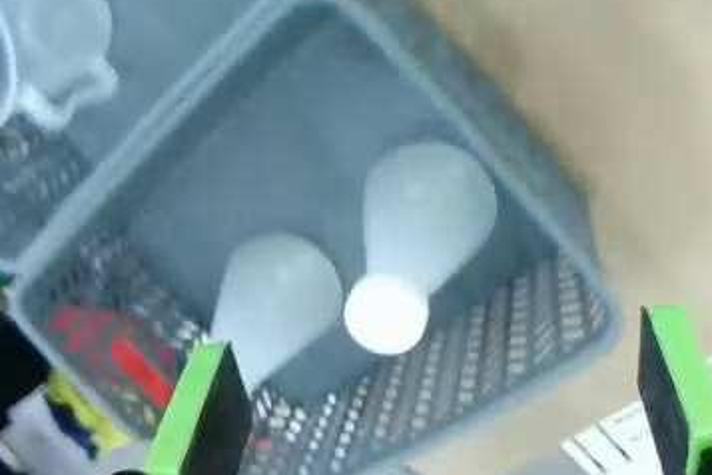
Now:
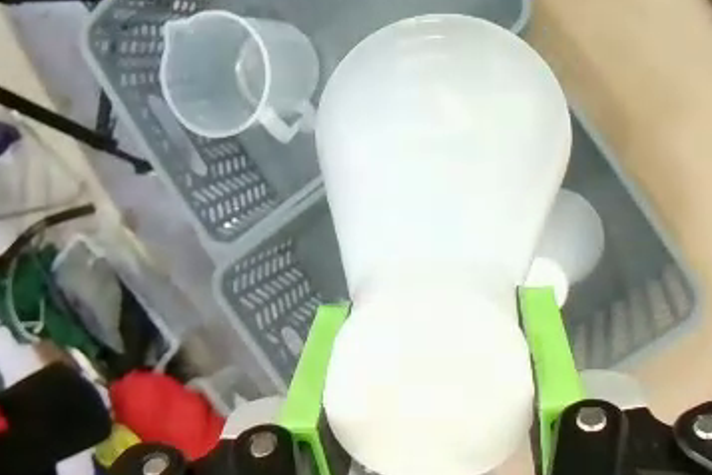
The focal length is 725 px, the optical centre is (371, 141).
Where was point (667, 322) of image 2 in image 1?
[577, 331]
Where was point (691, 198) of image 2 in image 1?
[610, 142]
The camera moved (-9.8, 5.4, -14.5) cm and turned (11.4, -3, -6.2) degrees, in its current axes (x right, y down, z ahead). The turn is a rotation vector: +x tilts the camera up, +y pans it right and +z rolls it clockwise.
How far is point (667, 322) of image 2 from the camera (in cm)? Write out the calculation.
Match in image 1: (577, 331)
Lens distortion: too large to triangulate
Depth ≈ 46.1 cm
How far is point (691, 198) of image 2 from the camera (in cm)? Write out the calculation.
Match in image 1: (610, 142)
Lens distortion: too large to triangulate
Depth ≈ 55.0 cm
